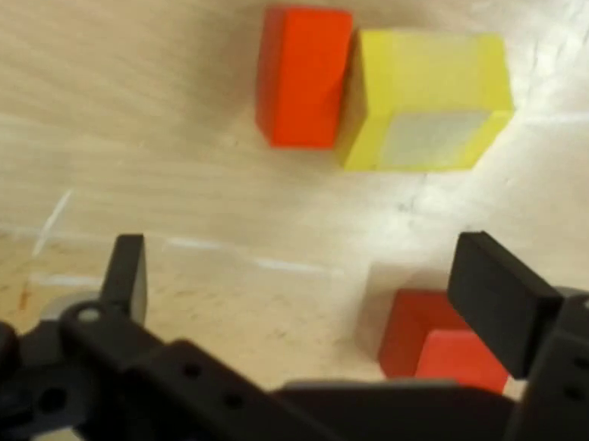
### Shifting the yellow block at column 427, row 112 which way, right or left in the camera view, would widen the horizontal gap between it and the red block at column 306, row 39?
right

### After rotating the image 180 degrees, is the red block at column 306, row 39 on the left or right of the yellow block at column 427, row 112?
right

